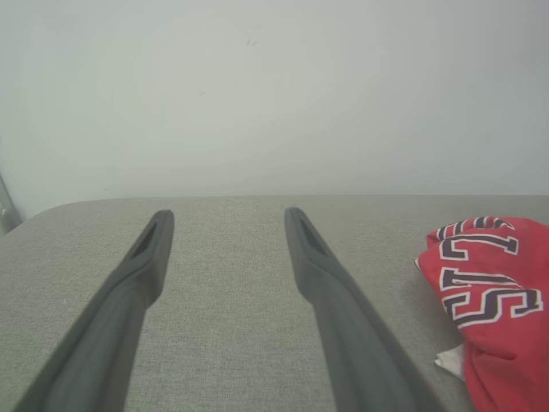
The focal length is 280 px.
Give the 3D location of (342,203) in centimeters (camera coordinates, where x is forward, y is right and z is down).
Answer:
(47.9, 11.1, -0.4)

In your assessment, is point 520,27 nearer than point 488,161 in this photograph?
Yes

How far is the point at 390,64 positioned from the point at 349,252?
0.450 m

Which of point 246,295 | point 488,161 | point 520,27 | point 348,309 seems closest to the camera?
point 348,309

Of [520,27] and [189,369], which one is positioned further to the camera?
[520,27]

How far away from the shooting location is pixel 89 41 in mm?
514

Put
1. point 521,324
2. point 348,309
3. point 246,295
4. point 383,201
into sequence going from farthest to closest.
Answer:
point 383,201 → point 246,295 → point 521,324 → point 348,309

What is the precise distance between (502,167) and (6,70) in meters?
1.178

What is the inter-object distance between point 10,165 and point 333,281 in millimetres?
888

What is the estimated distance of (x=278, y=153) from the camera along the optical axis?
2.150 ft

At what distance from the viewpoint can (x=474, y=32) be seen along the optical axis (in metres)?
0.575

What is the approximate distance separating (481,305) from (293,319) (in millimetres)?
144

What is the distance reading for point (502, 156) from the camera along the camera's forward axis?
704mm

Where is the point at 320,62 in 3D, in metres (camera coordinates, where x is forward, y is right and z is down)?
(0.575, 0.094, -0.296)

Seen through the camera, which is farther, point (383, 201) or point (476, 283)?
point (383, 201)

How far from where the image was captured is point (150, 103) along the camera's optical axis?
58.2 centimetres

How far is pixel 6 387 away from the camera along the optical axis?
0.618 feet

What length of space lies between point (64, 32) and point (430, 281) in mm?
746

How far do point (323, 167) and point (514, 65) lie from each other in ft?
1.471

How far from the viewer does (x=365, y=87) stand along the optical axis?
60.5 centimetres

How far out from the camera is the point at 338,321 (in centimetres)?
6.6

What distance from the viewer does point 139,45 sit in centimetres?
52.8

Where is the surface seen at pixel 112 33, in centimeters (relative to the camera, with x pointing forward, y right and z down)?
(51.3, -32.9, -35.3)
